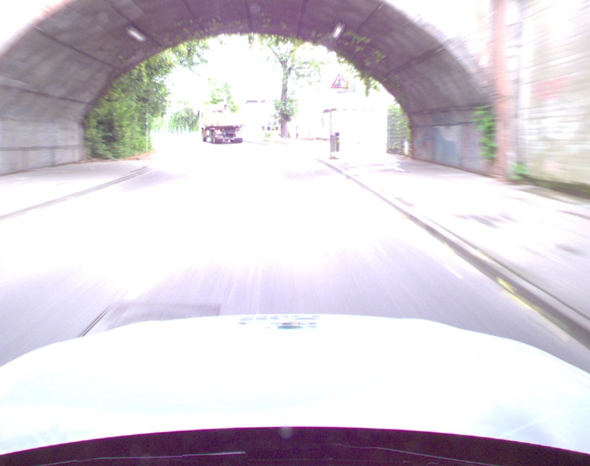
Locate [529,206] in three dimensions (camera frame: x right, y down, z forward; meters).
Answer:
(3.93, -0.50, 8.67)

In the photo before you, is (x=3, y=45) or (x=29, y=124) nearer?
(x=3, y=45)

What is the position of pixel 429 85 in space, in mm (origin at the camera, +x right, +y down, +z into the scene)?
(4335, -4700, 15621)

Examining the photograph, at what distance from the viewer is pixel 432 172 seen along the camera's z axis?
14.6 metres

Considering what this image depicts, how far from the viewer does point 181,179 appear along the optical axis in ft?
50.0

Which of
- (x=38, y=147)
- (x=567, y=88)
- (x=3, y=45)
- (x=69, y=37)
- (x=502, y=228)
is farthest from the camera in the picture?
(x=38, y=147)

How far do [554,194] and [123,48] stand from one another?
14480 millimetres

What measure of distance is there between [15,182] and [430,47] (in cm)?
1195

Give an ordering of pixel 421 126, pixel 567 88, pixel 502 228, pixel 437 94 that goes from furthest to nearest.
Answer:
1. pixel 421 126
2. pixel 437 94
3. pixel 567 88
4. pixel 502 228

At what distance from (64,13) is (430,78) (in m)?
10.7

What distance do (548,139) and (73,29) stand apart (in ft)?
41.6

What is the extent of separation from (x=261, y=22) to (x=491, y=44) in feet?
29.6

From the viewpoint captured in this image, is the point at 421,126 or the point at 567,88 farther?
the point at 421,126

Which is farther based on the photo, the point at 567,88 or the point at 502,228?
the point at 567,88

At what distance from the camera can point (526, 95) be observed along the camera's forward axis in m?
11.6

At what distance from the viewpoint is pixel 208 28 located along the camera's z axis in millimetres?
18167

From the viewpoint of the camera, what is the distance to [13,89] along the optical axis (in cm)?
1358

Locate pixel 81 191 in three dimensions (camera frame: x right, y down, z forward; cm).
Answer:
(-530, -103, 1210)

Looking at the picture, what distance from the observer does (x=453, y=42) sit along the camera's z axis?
12016 millimetres

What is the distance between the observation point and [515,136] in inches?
472

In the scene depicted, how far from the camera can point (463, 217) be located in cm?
781

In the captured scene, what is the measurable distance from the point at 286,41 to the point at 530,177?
1223 cm

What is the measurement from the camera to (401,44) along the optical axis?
14.1 metres
